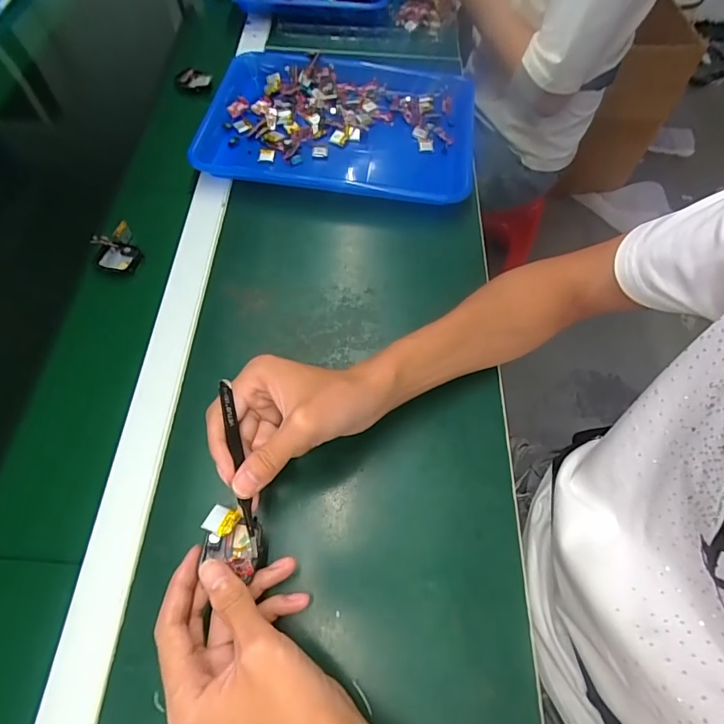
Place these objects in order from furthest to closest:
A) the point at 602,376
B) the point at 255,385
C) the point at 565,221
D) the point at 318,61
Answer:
the point at 565,221 > the point at 602,376 > the point at 318,61 > the point at 255,385

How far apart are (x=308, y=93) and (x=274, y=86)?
51 mm

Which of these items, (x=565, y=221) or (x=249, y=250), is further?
(x=565, y=221)

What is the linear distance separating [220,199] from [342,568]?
422 millimetres

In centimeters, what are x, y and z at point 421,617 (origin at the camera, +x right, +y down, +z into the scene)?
(4.3, 18.7, 32.2)

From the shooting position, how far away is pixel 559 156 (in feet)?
2.836

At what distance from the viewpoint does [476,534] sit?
1.158ft

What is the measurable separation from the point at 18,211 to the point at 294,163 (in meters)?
0.906

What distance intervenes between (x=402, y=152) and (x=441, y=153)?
0.163 ft

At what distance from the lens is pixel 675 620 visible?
0.955 ft

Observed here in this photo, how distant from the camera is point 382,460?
1.236 feet

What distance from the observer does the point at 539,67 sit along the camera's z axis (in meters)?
0.664

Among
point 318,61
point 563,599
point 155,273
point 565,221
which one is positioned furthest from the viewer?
point 565,221

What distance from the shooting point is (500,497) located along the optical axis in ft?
1.209

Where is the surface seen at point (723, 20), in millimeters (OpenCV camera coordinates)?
(1464, -1384, 1852)

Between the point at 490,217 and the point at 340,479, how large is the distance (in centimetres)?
84.2

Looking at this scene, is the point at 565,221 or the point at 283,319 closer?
the point at 283,319

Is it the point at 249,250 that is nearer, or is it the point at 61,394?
the point at 249,250

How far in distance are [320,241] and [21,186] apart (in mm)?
1104

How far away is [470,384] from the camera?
0.406 metres

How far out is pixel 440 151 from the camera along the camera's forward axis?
1.879 feet

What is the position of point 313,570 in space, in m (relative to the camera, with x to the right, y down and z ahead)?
(-0.039, 0.163, 0.343)

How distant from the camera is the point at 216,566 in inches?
10.81
